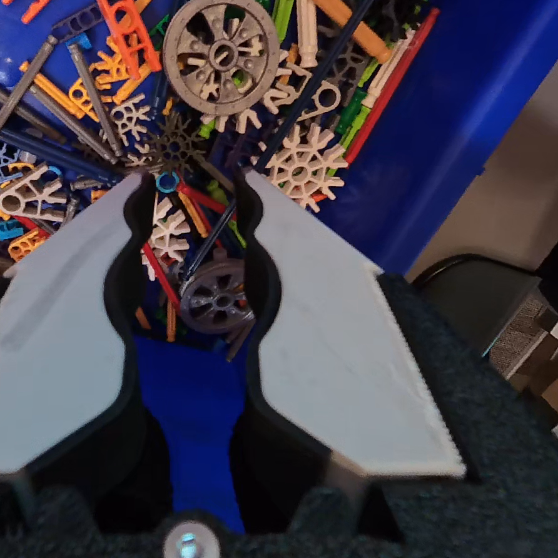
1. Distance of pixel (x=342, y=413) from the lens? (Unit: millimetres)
74 mm
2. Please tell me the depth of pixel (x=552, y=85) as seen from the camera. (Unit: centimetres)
22.6 cm
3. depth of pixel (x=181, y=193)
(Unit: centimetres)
19.1 cm
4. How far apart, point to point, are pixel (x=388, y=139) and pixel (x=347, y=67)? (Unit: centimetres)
3.0 cm
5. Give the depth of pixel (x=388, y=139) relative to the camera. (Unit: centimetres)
18.9 cm
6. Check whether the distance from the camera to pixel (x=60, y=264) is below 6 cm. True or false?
False
